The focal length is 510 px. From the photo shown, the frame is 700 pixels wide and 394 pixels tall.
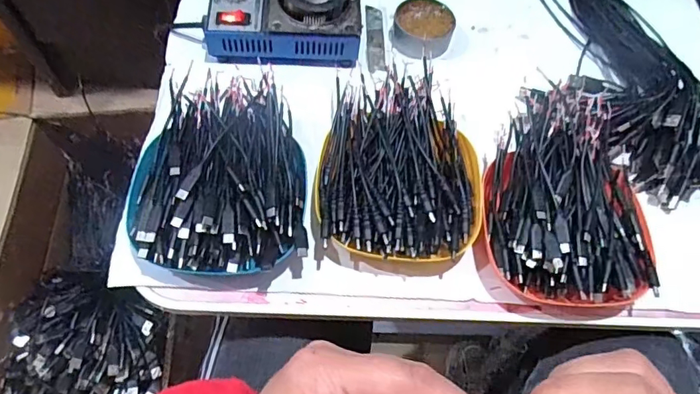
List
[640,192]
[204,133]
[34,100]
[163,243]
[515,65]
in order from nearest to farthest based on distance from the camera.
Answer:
1. [163,243]
2. [204,133]
3. [640,192]
4. [515,65]
5. [34,100]

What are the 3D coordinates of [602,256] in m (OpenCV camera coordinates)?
(0.194, 0.046, 0.391)

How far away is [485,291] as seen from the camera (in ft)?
1.355

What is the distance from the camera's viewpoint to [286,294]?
0.407 meters

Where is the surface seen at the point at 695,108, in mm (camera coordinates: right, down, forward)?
(323, -83, 476)

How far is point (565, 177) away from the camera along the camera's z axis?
16.24 inches

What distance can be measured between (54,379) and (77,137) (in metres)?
0.374

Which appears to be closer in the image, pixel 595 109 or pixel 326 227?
pixel 326 227

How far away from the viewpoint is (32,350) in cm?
63.6

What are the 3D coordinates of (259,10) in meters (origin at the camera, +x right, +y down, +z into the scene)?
(-0.088, -0.181, 0.495)

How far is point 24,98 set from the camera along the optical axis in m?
1.104

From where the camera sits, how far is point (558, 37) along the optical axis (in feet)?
1.835

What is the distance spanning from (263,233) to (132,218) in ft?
0.338

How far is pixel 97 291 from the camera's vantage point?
0.658m

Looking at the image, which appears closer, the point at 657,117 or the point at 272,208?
the point at 272,208

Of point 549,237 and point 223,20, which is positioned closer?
point 549,237

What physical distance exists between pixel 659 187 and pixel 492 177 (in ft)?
0.530

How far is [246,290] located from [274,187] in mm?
85

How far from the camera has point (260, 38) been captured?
489mm

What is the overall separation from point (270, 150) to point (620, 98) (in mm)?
341

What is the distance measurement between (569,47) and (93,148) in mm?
723

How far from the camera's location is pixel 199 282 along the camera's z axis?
1.310 ft

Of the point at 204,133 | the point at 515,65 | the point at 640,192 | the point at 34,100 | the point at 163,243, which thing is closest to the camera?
the point at 163,243
